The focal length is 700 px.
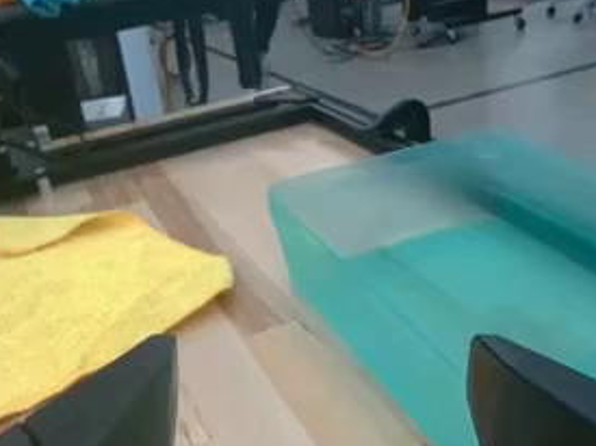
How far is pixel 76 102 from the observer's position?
3.489 ft

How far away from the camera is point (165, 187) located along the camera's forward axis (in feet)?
2.26

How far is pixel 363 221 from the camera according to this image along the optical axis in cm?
50.9

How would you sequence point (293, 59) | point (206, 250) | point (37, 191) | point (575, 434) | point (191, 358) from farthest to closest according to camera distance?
point (293, 59)
point (37, 191)
point (206, 250)
point (191, 358)
point (575, 434)

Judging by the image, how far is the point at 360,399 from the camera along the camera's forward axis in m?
0.37

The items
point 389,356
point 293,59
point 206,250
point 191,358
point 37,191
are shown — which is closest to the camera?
point 389,356

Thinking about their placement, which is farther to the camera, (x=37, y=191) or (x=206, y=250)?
(x=37, y=191)

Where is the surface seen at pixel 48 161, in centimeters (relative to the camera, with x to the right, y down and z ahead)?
(-27.5, -6.8, 75.5)

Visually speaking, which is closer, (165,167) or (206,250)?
(206,250)

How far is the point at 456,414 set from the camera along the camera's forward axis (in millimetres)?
301

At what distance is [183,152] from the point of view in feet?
2.56

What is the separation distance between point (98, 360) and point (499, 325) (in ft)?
0.80

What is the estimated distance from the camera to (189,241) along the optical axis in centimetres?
57.2

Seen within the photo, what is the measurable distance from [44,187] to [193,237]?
225 mm

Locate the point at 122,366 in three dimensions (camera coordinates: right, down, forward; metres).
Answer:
(-0.023, 0.019, 0.088)

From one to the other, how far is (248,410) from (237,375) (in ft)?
0.11

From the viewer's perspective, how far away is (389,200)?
1.684 ft

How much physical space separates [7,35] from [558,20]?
15.411 ft

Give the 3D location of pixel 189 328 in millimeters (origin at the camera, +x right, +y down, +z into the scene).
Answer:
(-71, 68, 450)

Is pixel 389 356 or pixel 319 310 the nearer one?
pixel 389 356

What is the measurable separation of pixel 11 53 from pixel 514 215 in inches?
31.34

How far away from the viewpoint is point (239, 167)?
0.71 m

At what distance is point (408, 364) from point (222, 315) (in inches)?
6.43
